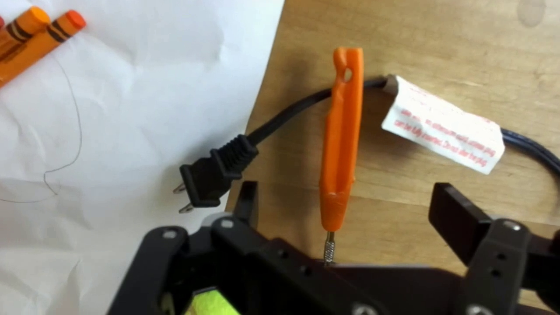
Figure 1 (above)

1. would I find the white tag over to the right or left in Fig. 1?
right
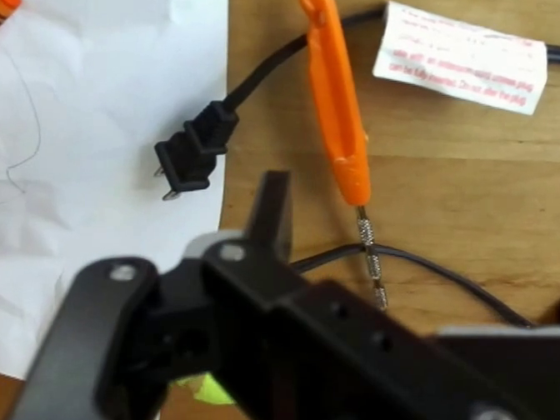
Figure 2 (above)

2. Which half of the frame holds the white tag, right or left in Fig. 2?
right
